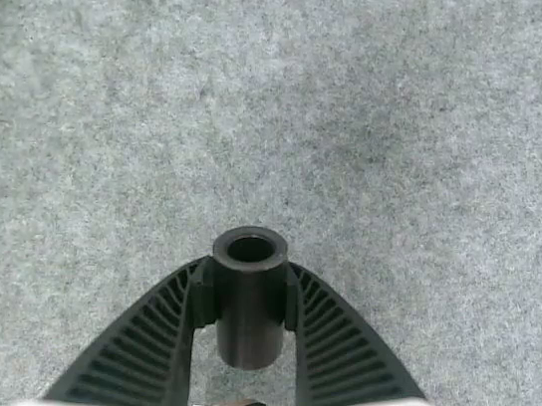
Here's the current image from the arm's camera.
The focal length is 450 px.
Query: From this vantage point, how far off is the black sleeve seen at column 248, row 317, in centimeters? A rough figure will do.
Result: 12 cm.
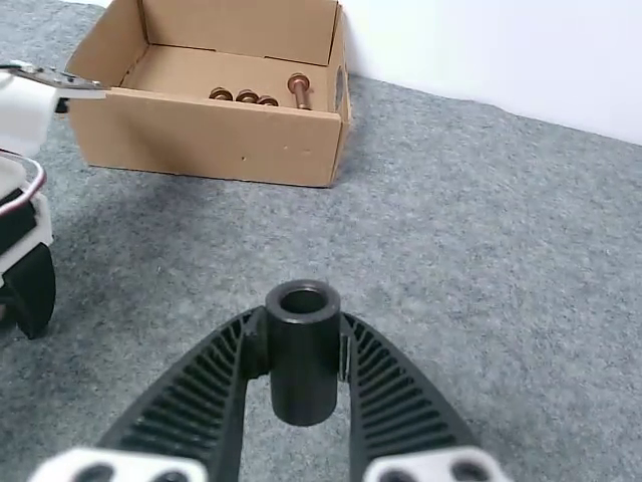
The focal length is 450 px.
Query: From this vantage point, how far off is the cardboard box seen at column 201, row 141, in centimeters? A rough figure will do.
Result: 32 cm.
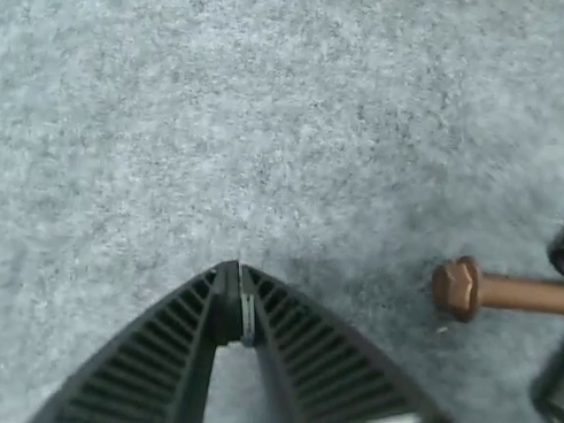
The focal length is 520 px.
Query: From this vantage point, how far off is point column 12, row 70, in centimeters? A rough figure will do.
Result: 20 cm.
